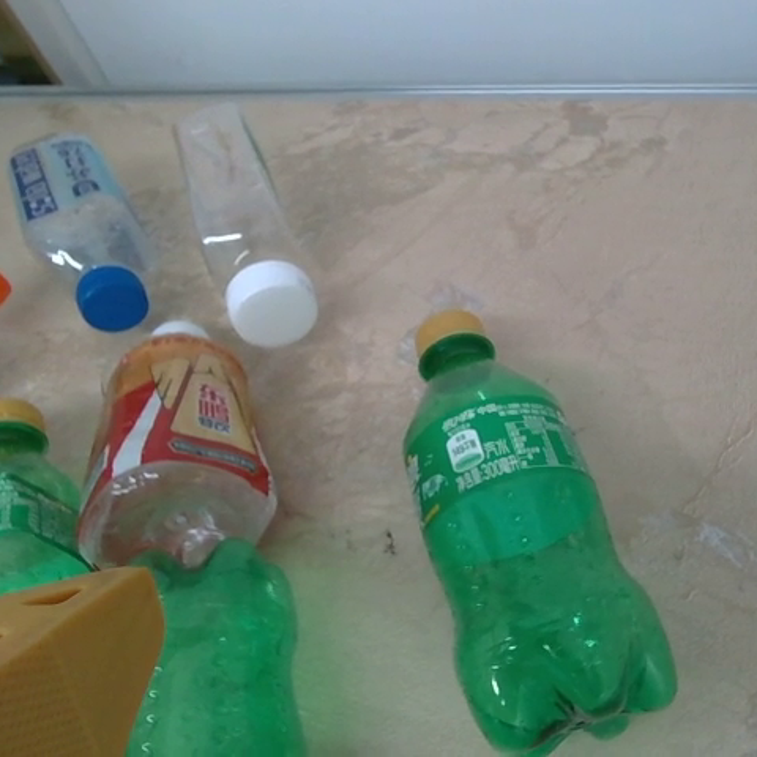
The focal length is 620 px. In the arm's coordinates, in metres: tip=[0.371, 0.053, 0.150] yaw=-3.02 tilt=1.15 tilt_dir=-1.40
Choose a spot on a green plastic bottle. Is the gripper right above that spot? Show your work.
Green plastic bottle: at (562, 647)
Spot straight below the gripper: (513, 714)
Error right in the picture ≈ 0.014 m
Error up in the picture ≈ 0.015 m
Picture right, in the arm's axes = (cos(yaw), sin(yaw)) = (cos(-3.02), sin(-3.02)) = (-0.993, -0.121)
Picture up, in the arm's axes = (-sin(yaw), cos(yaw)) = (0.121, -0.993)
Move = error right × picture right + error up × picture up = 0.014 × (-0.993, -0.121) + 0.015 × (0.121, -0.993) = (-0.012, -0.017) m
Goal = tip + move = (0.371, 0.053) + (-0.012, -0.017) = (0.359, 0.036) m
Length of the move = √((-0.012)² + (-0.017)²) = 0.021 m
Lined up (within 0.02 m)? 0.021 ≥ 0.02, so no
